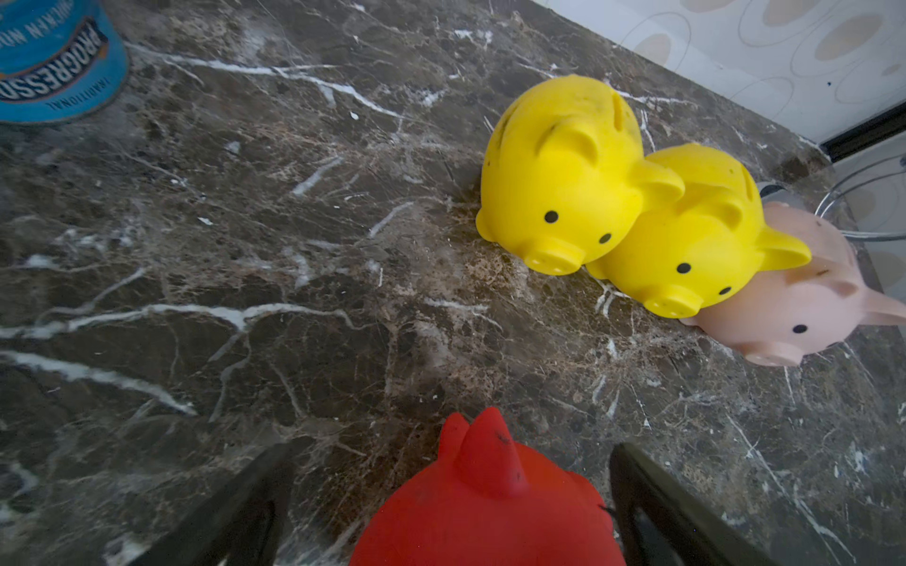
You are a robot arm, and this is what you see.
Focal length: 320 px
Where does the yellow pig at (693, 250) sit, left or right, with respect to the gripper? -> Right
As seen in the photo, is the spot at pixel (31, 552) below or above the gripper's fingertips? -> Below
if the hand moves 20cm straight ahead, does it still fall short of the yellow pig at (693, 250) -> No
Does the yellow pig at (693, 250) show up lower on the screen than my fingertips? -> No
